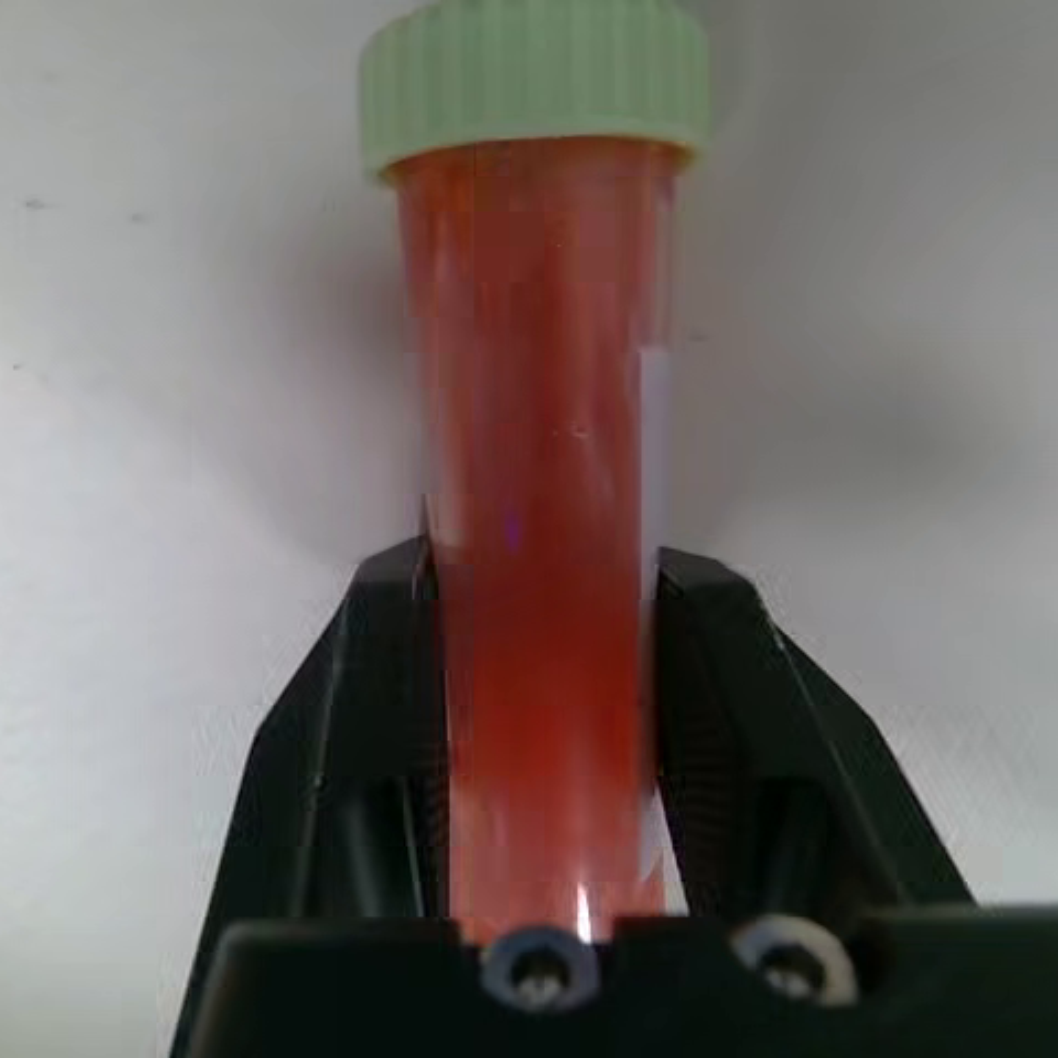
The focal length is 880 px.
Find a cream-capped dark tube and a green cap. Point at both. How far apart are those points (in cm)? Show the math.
Cream-capped dark tube: pixel (530, 126), depth ≈ 6.9 cm
Green cap: pixel (461, 71), depth ≈ 6.9 cm
Offset across the image ≈ 0.7 cm
Depth offset = 6.9 − 6.9 = 0.0 cm
Total distance = √(offset across the image² + depth offset²) = √(0.7² + 0.0²) = 0.7 cm
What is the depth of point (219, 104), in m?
0.10
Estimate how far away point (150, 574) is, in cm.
10.9
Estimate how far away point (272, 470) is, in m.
0.11
